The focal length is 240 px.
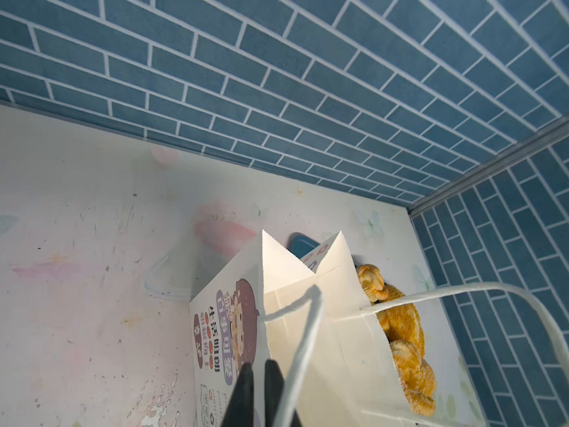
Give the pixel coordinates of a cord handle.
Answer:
(309, 335)

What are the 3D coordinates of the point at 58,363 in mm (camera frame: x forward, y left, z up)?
(254, 280, -173)

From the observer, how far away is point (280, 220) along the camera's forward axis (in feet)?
1.853

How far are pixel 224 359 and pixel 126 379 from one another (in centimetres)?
18.8

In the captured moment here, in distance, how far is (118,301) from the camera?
0.318 m

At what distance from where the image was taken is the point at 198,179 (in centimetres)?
49.6

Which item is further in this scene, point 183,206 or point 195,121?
point 195,121

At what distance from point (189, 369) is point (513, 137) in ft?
2.992

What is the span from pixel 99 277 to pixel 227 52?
378mm

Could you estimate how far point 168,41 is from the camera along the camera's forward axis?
0.364 metres

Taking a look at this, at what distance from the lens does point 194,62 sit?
396mm

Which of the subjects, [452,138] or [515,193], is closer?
[452,138]

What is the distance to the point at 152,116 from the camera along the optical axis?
0.455 meters

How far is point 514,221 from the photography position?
0.731 metres

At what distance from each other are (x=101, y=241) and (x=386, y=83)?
56.7 centimetres

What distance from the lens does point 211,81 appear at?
1.395ft

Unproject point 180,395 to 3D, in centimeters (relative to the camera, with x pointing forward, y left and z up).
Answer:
(30.8, 14.8, -24.1)

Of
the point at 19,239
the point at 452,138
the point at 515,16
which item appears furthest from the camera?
the point at 452,138
